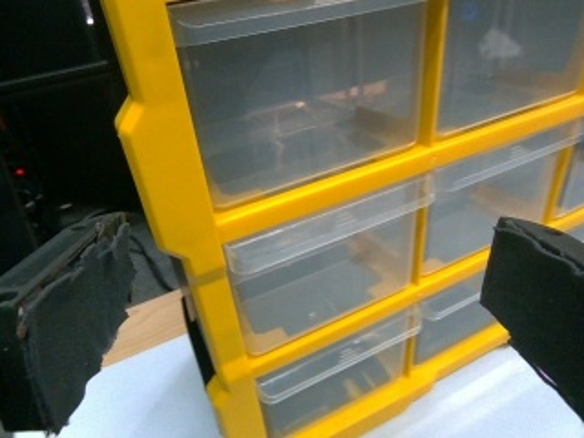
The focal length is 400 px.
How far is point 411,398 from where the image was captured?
0.309 m

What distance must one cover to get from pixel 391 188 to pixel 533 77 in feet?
0.357

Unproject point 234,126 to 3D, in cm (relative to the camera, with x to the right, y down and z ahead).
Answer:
(-2.4, -3.7, 16.0)

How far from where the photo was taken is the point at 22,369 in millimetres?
59

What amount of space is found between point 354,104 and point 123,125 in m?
0.103

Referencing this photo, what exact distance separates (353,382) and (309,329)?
81mm

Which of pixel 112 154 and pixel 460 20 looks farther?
pixel 112 154

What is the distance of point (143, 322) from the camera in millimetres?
435

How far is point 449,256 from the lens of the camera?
0.876ft

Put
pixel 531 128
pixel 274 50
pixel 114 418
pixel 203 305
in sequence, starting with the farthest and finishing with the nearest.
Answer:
pixel 114 418
pixel 531 128
pixel 203 305
pixel 274 50

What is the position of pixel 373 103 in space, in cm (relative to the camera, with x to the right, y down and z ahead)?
(3.8, -5.4, 18.8)

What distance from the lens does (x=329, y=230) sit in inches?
7.59

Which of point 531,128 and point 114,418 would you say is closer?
point 531,128

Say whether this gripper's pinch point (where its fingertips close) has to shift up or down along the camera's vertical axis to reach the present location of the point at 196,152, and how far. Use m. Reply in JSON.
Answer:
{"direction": "up", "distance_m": 0.032}

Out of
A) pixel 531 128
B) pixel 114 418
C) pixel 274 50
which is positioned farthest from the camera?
pixel 114 418

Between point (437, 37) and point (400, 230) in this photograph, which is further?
point (400, 230)

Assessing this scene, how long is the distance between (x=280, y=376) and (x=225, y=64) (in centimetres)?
17.0

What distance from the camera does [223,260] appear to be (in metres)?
0.171

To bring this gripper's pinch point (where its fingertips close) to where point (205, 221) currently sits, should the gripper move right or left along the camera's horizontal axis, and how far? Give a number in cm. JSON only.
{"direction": "left", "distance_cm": 3.8}

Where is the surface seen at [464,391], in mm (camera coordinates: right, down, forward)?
(138, 139, 324)

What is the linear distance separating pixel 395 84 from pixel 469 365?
0.263 metres

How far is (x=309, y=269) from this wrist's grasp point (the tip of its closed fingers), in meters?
0.098

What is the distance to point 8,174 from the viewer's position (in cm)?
110.2

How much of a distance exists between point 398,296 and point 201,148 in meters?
0.162

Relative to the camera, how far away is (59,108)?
1.512 meters

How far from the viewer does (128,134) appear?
5.09 inches

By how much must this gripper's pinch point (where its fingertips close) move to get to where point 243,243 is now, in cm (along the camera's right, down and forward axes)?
(-2.5, 0.3, 6.3)
